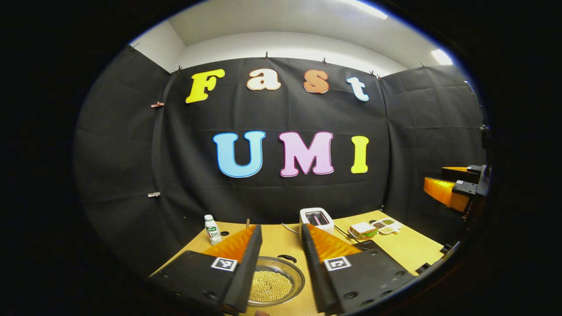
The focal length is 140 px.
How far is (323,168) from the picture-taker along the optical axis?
0.91 metres

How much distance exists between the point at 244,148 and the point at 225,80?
1.936 ft

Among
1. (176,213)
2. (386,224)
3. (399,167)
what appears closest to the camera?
(386,224)

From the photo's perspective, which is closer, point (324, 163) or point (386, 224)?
point (386, 224)

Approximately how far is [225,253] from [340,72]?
4.422 ft

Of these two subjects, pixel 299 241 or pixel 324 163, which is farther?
pixel 324 163

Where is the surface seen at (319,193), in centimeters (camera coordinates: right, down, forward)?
(23.9, 24.7, 91.9)

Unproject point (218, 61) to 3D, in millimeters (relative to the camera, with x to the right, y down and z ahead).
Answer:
(-526, -918, 775)

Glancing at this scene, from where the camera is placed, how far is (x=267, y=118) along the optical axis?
0.86m

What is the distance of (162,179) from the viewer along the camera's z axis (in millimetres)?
708

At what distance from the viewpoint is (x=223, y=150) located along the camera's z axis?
32.67 inches

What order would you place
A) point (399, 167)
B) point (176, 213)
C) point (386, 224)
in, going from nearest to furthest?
1. point (386, 224)
2. point (176, 213)
3. point (399, 167)

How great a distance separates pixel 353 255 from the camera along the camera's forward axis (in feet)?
0.20

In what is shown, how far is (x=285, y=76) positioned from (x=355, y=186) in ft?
3.45

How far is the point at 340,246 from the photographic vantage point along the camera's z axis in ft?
0.27

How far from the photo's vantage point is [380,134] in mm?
946

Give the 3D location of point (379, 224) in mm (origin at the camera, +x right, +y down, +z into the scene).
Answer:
(516, 388, 561)

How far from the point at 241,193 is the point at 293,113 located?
67.3cm

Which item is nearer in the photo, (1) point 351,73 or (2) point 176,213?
(2) point 176,213

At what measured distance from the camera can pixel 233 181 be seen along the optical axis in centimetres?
84.9

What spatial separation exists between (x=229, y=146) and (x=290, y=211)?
0.63 m

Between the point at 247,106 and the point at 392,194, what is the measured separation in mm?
1352

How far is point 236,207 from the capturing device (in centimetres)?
85.7
